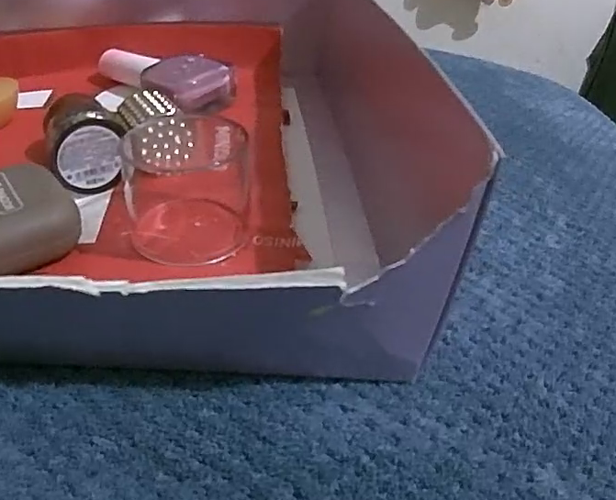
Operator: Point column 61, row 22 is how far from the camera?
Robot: Approx. 27.4 cm
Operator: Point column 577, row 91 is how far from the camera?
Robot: Approx. 138.7 cm
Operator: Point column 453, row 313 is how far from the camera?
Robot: Approx. 17.3 cm
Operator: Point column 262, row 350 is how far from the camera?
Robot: Approx. 12.8 cm
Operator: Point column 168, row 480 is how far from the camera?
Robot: Approx. 11.3 cm
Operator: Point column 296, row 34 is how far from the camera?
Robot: Approx. 29.4 cm
